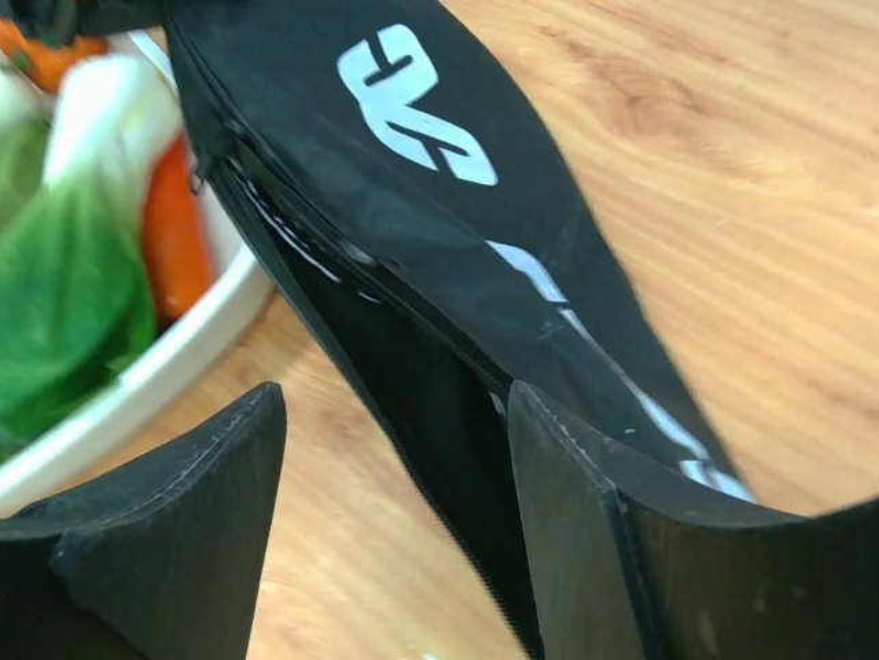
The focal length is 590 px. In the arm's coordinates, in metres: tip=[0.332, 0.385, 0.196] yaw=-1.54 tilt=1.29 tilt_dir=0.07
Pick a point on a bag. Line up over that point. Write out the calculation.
Bag: at (431, 305)
Where the gripper would land: (436, 494)
Error right in the picture ≈ 0.010 m
Error up in the picture ≈ 0.048 m
Picture right, in the arm's axes = (cos(yaw), sin(yaw)) = (cos(-1.54), sin(-1.54)) = (0.031, -1.000)
Picture up, in the arm's axes = (-sin(yaw), cos(yaw)) = (1.000, 0.031)
Move = error right * picture right + error up * picture up = 0.010 * (0.031, -1.000) + 0.048 * (1.000, 0.031) = (0.048, -0.009) m
Goal = tip + move = (0.332, 0.385) + (0.048, -0.009) = (0.380, 0.376) m
Distance to move = sqrt(0.048^2 + (-0.009)^2) = 0.049 m
Lined up before the move (within 0.02 m)? 0.049 >= 0.02, so no
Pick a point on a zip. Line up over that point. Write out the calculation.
Zip: at (232, 127)
Where the gripper would land: (436, 494)
Error right in the picture ≈ -0.064 m
Error up in the picture ≈ 0.122 m
Picture right, in the arm's axes = (cos(yaw), sin(yaw)) = (cos(-1.54), sin(-1.54)) = (0.031, -1.000)
Picture up, in the arm's axes = (-sin(yaw), cos(yaw)) = (1.000, 0.031)
Move = error right * picture right + error up * picture up = -0.064 * (0.031, -1.000) + 0.122 * (1.000, 0.031) = (0.120, 0.068) m
Goal = tip + move = (0.332, 0.385) + (0.120, 0.068) = (0.452, 0.453) m
Distance to move = sqrt(0.120^2 + 0.068^2) = 0.138 m
Lined up before the move (within 0.02 m)? 0.138 >= 0.02, so no
